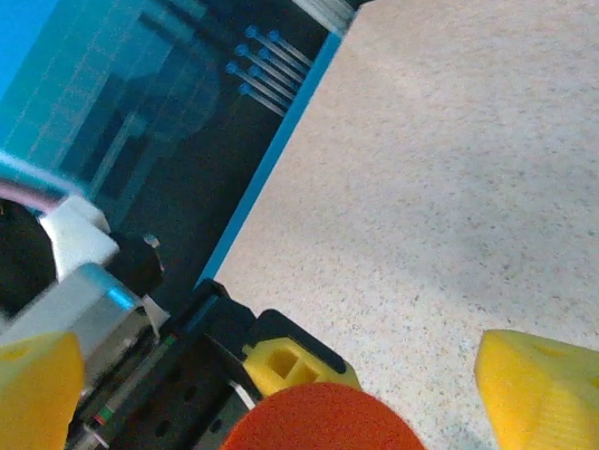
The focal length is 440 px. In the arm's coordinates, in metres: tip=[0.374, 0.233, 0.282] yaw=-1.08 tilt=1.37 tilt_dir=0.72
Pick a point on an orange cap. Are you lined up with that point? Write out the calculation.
Orange cap: at (310, 418)
Going straight down, the gripper lands at: (331, 374)
Error right in the image ≈ -0.005 m
Error up in the image ≈ -0.009 m
Image right, in the arm's axes = (cos(yaw), sin(yaw)) = (cos(-1.08), sin(-1.08)) = (0.471, -0.882)
Image up, in the arm's axes = (-sin(yaw), cos(yaw)) = (0.882, 0.471)
Move = error right × image right + error up × image up = -0.005 × (0.471, -0.882) + (-0.009) × (0.882, 0.471) = (-0.010, 0.000) m
Target = tip + move = (0.374, 0.233) + (-0.010, 0.000) = (0.364, 0.233) m
Length of the move = √((-0.010)² + 0.000²) = 0.010 m
Lined up (within 0.02 m)? 0.010 < 0.02, so yes
